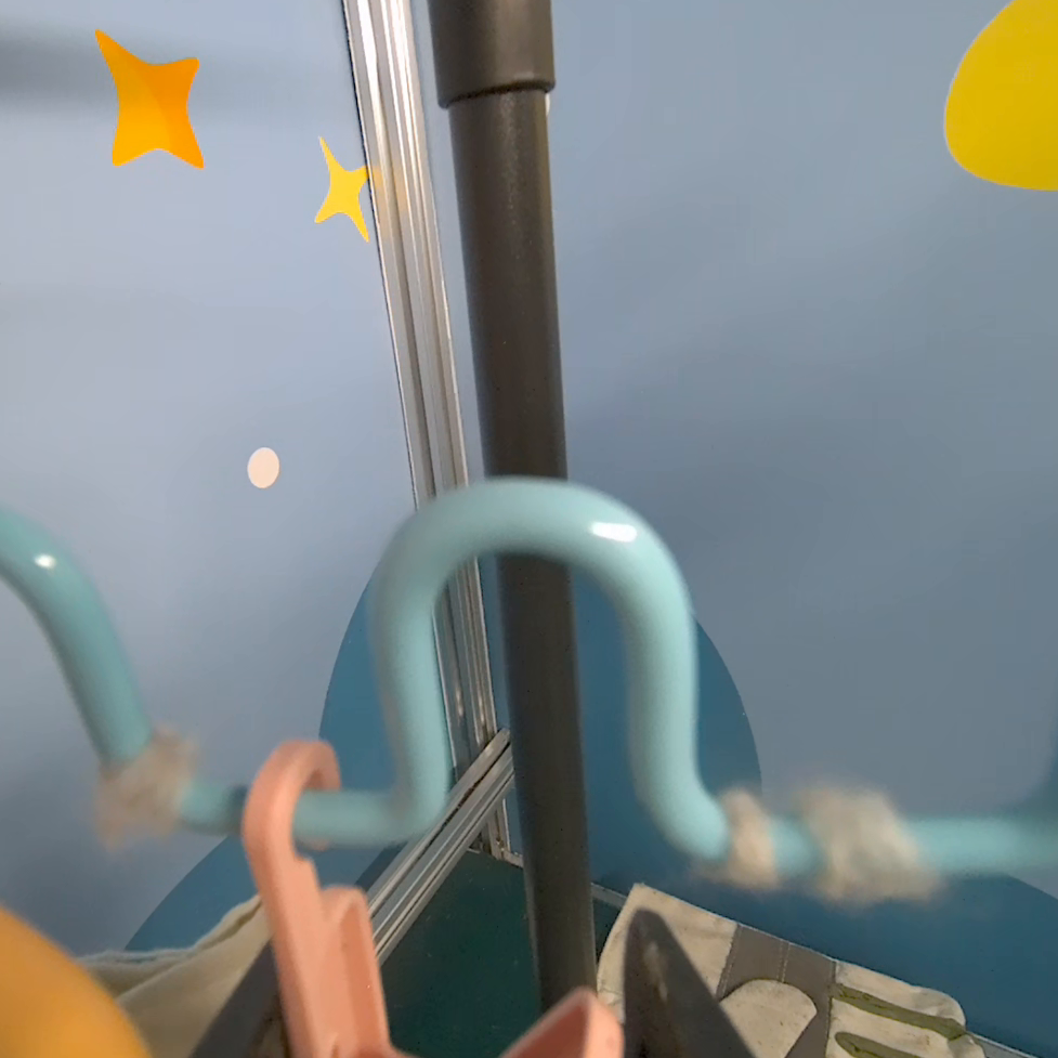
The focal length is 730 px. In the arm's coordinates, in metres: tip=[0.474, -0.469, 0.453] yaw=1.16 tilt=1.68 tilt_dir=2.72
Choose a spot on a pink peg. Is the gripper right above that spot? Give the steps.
Pink peg: pixel (327, 947)
Where the gripper would land: (463, 931)
Gap right in the image ≈ -0.015 m
Gap up in the image ≈ -0.008 m
Image right, in the arm's axes = (cos(yaw), sin(yaw)) = (cos(1.16), sin(1.16)) = (0.399, 0.917)
Image up, in the arm's axes = (-sin(yaw), cos(yaw)) = (-0.917, 0.399)
Move = gap right × image right + gap up × image up = -0.015 × (0.399, 0.917) + (-0.008) × (-0.917, 0.399) = (0.001, -0.017) m
Goal = tip + move = (0.474, -0.469) + (0.001, -0.017) = (0.475, -0.486) m
Distance to move = √(0.001² + (-0.017)²) = 0.017 m
Lined up (within 0.02 m)? 0.017 < 0.02, so yes
